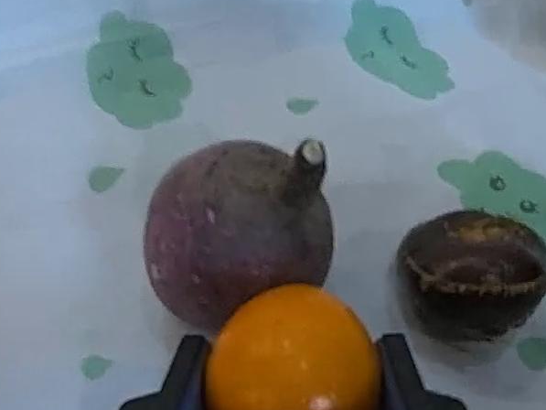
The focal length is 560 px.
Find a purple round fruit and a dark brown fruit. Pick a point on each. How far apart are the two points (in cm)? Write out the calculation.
Purple round fruit: at (239, 231), depth ~ 12.5 cm
Dark brown fruit: at (474, 275), depth ~ 13.8 cm
Offset in the image plane ~ 6.0 cm
Depth offset = 13.8 - 12.5 = 1.3 cm
Straight-line distance = sqrt(offset in the image plane**2 + depth offset**2) = sqrt(6.0**2 + 1.3**2) = 6.1 cm
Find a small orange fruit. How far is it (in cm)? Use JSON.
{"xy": [293, 393], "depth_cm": 9.5}
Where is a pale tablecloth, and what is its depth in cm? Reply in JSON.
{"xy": [16, 224], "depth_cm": 17.6}
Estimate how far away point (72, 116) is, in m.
0.215
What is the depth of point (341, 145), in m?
0.211
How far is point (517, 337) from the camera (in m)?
0.152
